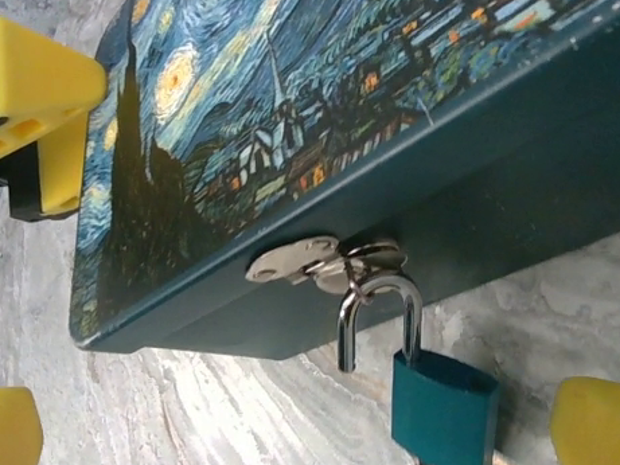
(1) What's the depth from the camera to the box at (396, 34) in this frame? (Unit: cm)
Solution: 8.3 cm
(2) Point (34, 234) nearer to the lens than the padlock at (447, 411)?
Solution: No
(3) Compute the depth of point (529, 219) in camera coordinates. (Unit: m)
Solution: 0.111 m
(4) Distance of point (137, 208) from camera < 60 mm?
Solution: No
